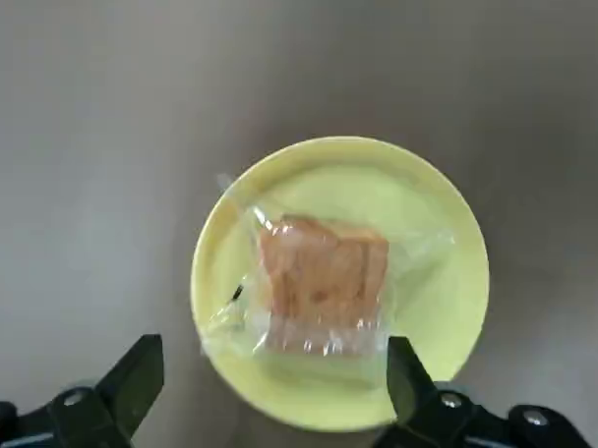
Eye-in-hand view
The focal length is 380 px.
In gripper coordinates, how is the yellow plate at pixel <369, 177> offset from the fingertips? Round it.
right 5 centimetres, up 6 centimetres and forward 10 centimetres
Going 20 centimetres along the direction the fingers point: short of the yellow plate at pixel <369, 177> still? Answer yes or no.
no
